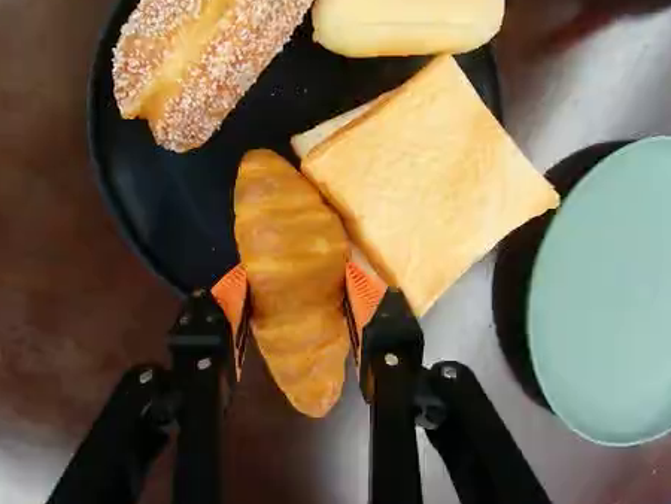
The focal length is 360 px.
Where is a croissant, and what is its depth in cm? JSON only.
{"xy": [293, 237], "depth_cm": 16.8}
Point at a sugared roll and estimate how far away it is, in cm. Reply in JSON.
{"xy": [216, 18], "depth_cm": 15.5}
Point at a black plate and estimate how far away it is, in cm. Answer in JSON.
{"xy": [127, 169], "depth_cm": 19.9}
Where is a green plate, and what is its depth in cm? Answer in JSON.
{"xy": [643, 297], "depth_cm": 28.8}
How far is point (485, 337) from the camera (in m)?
0.268
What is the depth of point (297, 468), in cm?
24.5
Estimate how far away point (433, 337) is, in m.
0.259
